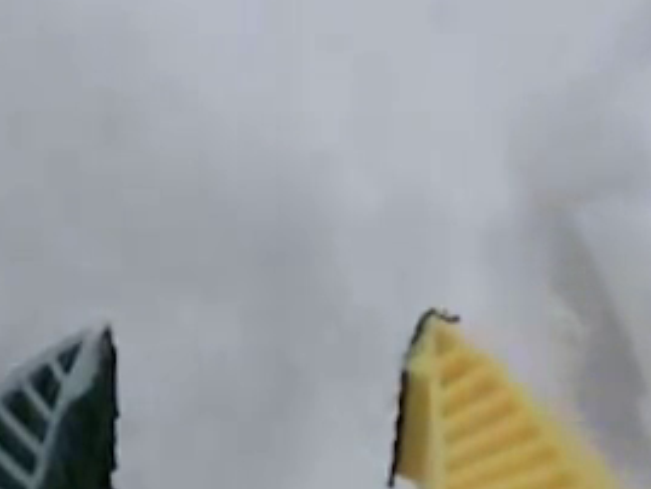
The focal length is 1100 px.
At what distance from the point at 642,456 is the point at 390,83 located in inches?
2.25

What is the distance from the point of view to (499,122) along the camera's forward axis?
0.147 meters

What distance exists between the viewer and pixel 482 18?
14.5 centimetres

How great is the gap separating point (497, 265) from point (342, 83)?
0.102 ft

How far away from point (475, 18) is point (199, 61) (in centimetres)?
3.6

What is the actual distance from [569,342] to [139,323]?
0.056m

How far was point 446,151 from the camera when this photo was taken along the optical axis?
0.481ft

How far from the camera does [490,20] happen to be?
14.5 centimetres

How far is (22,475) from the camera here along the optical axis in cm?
10.3

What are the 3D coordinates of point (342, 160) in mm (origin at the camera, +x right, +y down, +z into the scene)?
(2, -11, 145)

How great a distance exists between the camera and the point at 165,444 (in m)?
0.145

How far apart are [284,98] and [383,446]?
0.048 m

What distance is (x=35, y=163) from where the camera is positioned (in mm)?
139

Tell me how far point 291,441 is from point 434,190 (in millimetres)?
38

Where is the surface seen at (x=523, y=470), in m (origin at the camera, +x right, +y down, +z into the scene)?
(0.018, 0.021, 0.109)

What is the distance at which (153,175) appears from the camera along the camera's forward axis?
141 millimetres

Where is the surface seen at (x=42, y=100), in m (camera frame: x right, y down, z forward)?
(-0.036, -0.019, 0.138)

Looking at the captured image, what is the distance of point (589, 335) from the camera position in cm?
15.0
